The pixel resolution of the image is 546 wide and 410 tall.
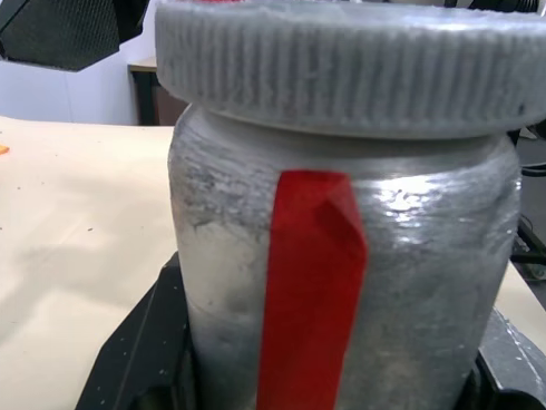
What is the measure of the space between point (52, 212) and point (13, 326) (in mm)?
156

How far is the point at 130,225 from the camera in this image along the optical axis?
1.193 feet

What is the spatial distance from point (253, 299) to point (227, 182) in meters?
0.01

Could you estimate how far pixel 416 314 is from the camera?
0.05 meters

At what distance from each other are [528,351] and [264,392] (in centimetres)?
4.0

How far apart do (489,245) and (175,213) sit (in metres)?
0.04

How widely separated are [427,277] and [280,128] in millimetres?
26

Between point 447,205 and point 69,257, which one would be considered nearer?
point 447,205

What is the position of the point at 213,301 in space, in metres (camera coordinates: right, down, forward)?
(-0.008, 0.013, 0.056)

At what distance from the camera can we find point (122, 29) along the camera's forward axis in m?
0.12

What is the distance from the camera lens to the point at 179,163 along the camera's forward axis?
2.37 inches

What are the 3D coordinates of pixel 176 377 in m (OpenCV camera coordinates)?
(-0.013, 0.023, 0.057)

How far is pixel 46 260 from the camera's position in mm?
315

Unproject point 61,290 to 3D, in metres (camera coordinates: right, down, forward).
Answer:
(-0.138, 0.056, 0.284)

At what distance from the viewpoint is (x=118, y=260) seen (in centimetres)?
31.9

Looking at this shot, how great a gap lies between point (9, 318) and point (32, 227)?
0.395 ft

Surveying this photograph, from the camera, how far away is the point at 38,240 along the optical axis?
0.34 meters

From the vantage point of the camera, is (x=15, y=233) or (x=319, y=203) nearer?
(x=319, y=203)

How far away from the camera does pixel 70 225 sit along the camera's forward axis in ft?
1.19

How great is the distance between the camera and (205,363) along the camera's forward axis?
6.1cm

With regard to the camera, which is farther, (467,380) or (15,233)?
(15,233)
